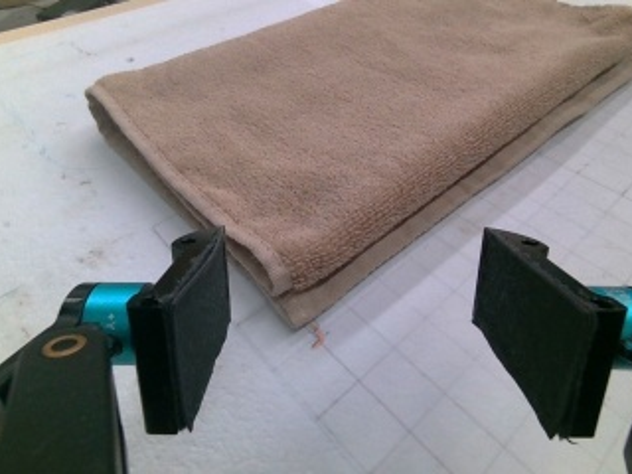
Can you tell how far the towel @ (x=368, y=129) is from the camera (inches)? 8.7 in
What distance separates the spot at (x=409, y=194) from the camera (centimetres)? 19.4 cm
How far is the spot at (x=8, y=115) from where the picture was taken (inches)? 10.5 in
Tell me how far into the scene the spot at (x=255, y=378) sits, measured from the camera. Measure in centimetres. 15.6 cm
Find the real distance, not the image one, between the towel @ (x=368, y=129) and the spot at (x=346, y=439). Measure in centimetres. 14.7 cm
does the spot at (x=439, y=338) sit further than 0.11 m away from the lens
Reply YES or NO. YES
